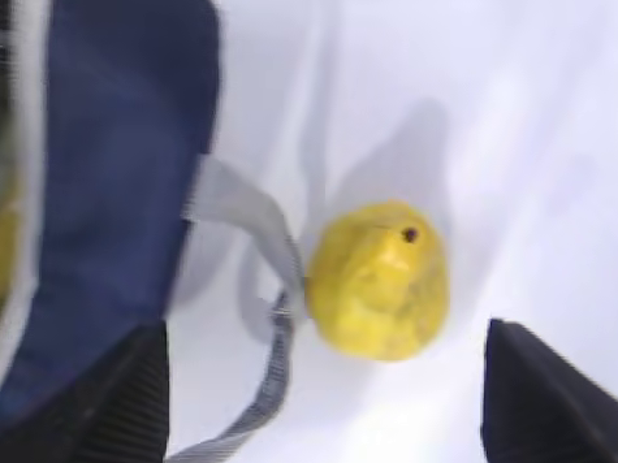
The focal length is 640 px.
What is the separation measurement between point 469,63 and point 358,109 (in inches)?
2.39

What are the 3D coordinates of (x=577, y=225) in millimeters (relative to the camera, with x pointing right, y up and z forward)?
(124, 3, 292)

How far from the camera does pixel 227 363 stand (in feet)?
1.145

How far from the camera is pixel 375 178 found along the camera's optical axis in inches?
13.01

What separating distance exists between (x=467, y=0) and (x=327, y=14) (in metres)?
0.076

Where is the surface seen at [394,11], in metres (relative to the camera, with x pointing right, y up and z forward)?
(0.045, 0.117, 0.338)

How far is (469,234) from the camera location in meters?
0.310

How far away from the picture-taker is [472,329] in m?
0.304

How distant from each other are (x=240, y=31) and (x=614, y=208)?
22.4 cm

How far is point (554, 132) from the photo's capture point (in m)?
0.300

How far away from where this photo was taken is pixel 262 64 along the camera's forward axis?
36.4cm

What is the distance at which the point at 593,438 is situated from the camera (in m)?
0.079

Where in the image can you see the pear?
(379,278)

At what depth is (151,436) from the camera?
11.1 centimetres

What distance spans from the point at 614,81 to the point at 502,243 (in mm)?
90
